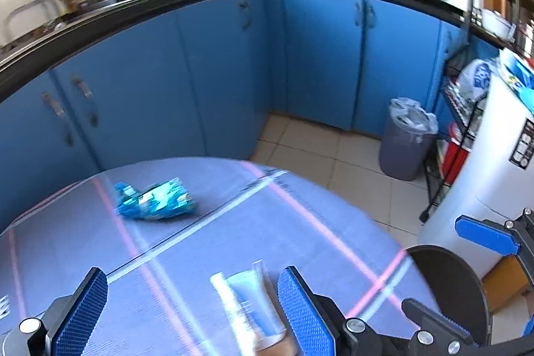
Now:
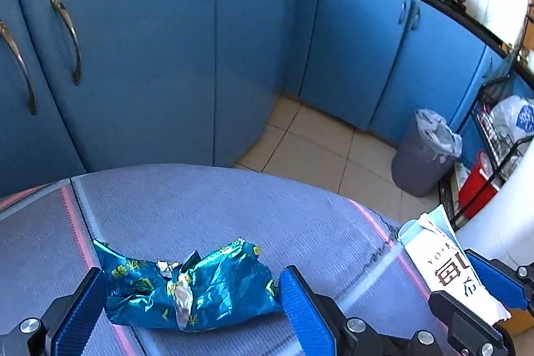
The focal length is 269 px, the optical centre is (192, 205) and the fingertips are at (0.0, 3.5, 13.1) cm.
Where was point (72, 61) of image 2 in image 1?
[90, 113]
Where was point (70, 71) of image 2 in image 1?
[90, 119]
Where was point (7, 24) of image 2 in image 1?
[49, 93]
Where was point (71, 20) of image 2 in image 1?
[88, 86]
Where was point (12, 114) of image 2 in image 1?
[57, 146]
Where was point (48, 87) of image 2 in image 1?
[77, 129]
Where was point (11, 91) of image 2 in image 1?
[55, 133]
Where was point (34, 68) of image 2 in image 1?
[68, 119]
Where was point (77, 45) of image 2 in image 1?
[93, 102]
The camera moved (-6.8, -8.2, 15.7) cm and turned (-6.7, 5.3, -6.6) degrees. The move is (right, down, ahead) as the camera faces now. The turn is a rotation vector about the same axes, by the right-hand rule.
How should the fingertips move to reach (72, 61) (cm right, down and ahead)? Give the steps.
Match in image 1: (90, 113)
Lens distortion: too large to triangulate
Depth ≈ 25.1 cm
Right of the camera ≈ -13.5 cm
Down from the camera ≈ -16.3 cm
Offset = (right, down, depth) - fingertips = (-13.5, -16.3, 25.1) - (0.0, 3.5, 13.1) = (-13.5, -19.8, 12.0) cm
Is that point where the fingertips would close? no
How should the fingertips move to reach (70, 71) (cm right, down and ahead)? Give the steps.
Match in image 1: (90, 119)
Lens distortion: too large to triangulate
Depth ≈ 25.6 cm
Right of the camera ≈ -13.9 cm
Down from the camera ≈ -15.3 cm
Offset = (right, down, depth) - fingertips = (-13.9, -15.3, 25.6) - (0.0, 3.5, 13.1) = (-13.9, -18.8, 12.5) cm
Is that point where the fingertips would close? no
